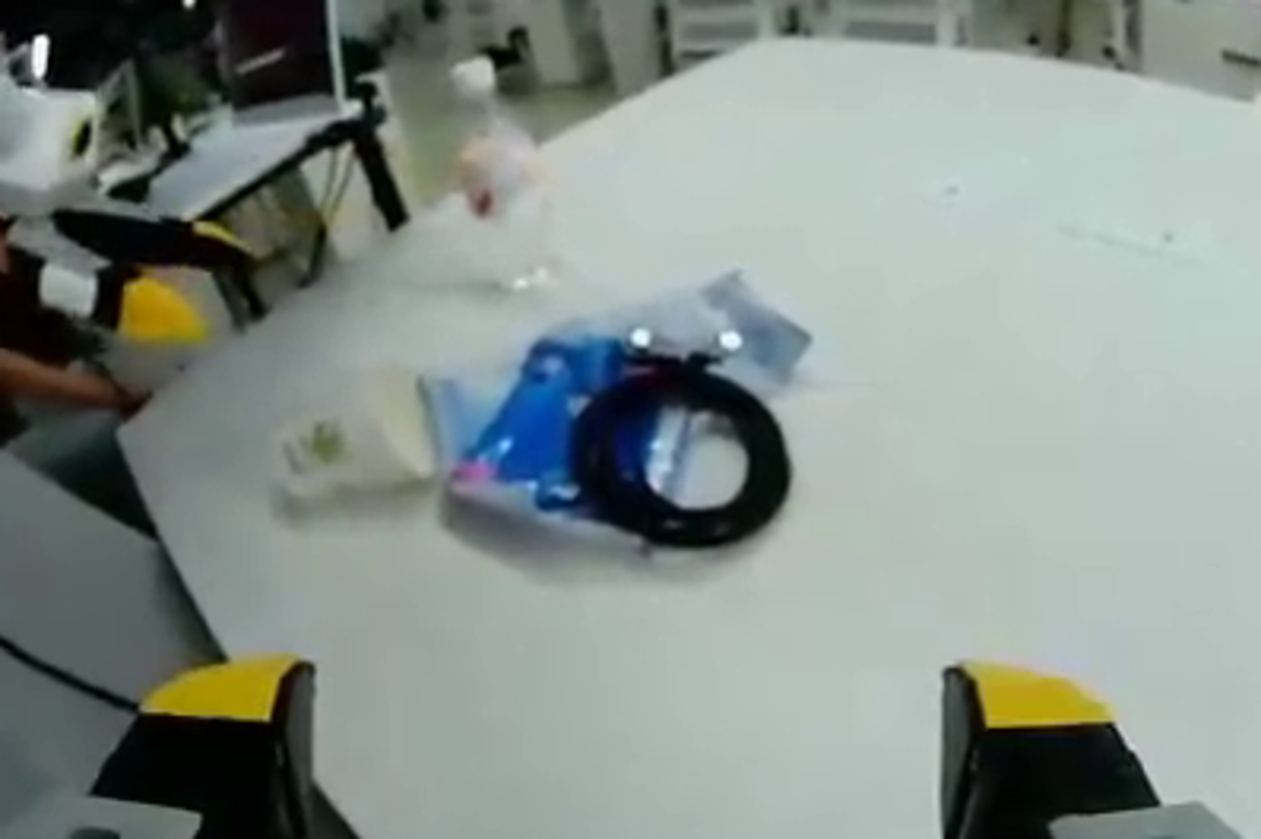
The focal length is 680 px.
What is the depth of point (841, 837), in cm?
18.1
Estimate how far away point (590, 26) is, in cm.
333.6
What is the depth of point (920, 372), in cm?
35.6
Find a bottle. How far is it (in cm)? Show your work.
Pixel: (499, 166)
Edges: (458, 180), (542, 168)
Size in pixels = √((542 - 458)² + (180 - 168)²) = 85 px
Real size ≈ 6.3 cm
Depth = focal length · real size / size in pixels = 680 · 6.3 / 85 = 50.4 cm
